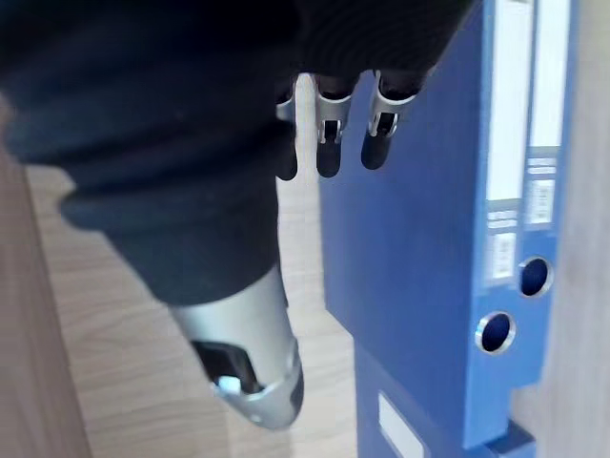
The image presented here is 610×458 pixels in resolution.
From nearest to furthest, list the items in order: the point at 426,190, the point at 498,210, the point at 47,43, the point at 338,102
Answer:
the point at 47,43 → the point at 338,102 → the point at 498,210 → the point at 426,190

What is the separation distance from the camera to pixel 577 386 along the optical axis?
175 mm

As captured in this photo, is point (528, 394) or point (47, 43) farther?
point (528, 394)

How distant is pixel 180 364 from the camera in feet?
1.129

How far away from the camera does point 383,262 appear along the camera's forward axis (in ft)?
0.840

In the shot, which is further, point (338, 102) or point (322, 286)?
point (322, 286)

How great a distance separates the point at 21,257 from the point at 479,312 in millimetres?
379

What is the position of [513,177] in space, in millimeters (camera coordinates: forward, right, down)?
(165, 125, -35)

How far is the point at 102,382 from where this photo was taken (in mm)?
327

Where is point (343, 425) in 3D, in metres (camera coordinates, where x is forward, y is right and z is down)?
(0.414, 0.068, 0.266)

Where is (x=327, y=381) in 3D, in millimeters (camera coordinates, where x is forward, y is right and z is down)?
(396, 43, 194)

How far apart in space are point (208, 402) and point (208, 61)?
0.399 m

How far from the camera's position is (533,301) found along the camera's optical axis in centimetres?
18.2

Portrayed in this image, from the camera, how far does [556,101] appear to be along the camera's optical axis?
15.9 centimetres

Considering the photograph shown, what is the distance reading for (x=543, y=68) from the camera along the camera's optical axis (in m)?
0.156

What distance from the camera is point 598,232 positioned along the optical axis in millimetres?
153

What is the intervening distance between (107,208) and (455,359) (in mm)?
222

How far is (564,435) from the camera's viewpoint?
0.185 meters

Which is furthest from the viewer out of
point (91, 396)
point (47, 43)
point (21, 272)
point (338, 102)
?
point (91, 396)

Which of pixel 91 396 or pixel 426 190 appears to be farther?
pixel 91 396

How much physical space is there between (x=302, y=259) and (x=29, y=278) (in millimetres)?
276

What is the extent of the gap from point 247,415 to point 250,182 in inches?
2.55

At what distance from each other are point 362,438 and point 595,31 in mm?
467
